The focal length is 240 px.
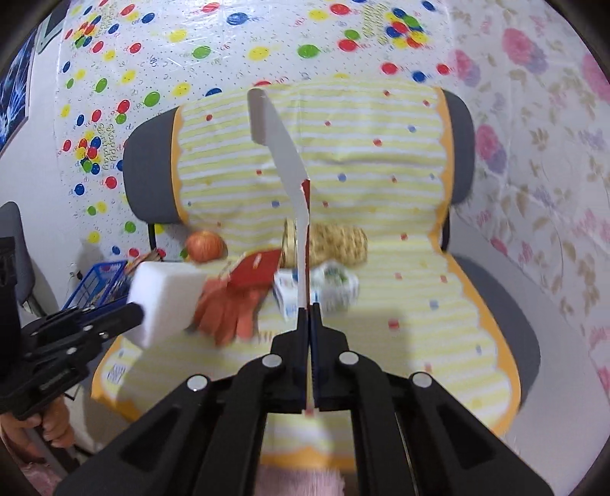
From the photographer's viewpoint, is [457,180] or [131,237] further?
[131,237]

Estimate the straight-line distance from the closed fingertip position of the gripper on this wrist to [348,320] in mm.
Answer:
188

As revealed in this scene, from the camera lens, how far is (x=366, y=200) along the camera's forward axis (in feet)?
1.418

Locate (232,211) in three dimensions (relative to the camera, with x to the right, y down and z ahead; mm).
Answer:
(-145, -93, 452)

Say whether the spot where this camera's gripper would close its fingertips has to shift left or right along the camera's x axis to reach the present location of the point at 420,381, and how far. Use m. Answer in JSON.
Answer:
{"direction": "right", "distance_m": 0.037}

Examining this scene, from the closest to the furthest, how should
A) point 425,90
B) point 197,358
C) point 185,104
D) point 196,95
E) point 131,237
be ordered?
point 197,358 < point 425,90 < point 185,104 < point 196,95 < point 131,237

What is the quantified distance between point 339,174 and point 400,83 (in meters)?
0.244

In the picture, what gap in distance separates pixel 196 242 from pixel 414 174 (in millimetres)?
455

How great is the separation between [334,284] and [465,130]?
408mm

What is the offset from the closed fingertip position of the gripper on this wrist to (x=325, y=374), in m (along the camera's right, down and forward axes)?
(0.006, 0.004, -0.055)

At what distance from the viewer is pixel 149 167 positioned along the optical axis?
0.433 meters

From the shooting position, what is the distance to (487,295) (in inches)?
11.47

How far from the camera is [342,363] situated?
0.074m

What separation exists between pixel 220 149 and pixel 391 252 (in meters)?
0.395

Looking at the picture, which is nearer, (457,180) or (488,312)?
(488,312)

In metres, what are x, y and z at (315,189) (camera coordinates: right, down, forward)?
(0.021, -0.126, 0.425)

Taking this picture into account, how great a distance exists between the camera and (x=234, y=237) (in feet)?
1.606

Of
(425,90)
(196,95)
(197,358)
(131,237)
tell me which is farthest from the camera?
(131,237)

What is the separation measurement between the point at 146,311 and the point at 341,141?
0.394m

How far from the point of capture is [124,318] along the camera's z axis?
0.129 meters

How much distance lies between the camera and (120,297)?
0.362 metres

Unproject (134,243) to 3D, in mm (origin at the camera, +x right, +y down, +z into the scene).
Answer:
(-577, -49, 647)

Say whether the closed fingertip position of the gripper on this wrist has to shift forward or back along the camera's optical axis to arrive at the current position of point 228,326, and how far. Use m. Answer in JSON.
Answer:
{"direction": "forward", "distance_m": 0.139}

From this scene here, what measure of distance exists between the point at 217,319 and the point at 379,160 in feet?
1.227

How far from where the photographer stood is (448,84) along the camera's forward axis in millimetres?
462

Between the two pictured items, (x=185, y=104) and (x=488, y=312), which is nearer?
(x=488, y=312)

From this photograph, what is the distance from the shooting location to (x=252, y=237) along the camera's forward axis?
481 mm
